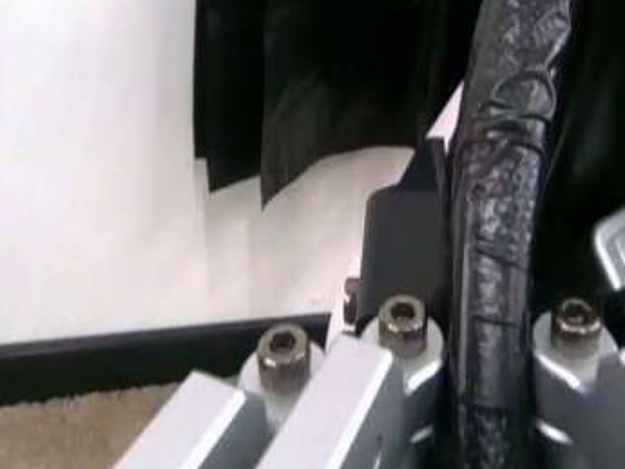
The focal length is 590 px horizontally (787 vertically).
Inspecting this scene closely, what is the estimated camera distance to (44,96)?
1.532ft

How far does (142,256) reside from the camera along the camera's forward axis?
560 millimetres

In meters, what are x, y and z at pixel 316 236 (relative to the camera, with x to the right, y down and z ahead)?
(0.005, 0.001, 0.604)

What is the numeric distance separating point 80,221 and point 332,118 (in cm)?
22.3

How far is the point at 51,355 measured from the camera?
0.579m

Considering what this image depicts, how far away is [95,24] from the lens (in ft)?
1.478

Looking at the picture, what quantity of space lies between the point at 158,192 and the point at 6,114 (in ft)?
0.399

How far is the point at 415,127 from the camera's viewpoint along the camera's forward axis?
512 mm

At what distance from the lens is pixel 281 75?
17.14 inches

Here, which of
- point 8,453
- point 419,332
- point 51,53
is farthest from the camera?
point 8,453

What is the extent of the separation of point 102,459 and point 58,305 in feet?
0.370

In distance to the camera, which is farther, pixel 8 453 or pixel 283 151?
pixel 8 453

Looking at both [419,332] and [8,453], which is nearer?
[419,332]

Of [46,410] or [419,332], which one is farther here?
[46,410]

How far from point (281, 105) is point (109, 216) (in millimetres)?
181

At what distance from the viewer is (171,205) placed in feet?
1.780

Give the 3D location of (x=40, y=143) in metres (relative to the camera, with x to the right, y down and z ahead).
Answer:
(-0.208, -0.054, 0.484)

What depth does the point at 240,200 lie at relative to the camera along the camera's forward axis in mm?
561

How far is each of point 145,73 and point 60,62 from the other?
59 mm

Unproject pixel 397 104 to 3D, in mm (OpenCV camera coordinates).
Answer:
(74, -85, 501)

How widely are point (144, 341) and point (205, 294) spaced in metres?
0.067

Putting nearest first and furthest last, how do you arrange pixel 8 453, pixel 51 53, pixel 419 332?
pixel 419 332, pixel 51 53, pixel 8 453

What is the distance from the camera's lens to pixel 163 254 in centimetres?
56.7
